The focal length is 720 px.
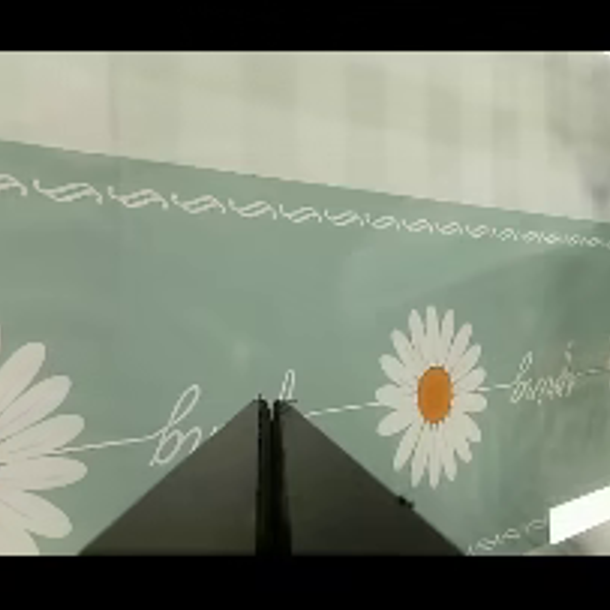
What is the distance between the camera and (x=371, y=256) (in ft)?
1.464

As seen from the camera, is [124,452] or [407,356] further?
[407,356]

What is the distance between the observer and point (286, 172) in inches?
15.81

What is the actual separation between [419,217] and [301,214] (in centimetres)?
10.4

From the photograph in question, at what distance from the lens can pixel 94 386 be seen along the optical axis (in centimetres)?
32.0

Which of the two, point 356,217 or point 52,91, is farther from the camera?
point 356,217

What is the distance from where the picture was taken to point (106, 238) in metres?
0.327

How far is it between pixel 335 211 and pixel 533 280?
220mm

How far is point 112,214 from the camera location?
329mm

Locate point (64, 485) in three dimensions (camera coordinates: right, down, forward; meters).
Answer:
(-0.104, 0.078, 0.309)

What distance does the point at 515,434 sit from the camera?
54.8 cm

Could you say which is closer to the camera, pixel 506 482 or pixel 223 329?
pixel 223 329

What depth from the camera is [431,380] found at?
483 mm

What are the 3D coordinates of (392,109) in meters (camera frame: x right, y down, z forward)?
(0.055, -0.125, 0.464)

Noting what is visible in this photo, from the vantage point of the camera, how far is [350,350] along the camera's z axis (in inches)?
17.00

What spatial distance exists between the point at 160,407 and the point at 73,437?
1.78 inches

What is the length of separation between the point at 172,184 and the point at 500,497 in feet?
1.114

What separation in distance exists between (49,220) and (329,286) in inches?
6.67

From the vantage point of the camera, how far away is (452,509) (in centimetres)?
49.4

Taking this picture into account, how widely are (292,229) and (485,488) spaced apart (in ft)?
0.818

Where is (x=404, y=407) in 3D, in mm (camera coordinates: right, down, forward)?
(63, 65, 463)
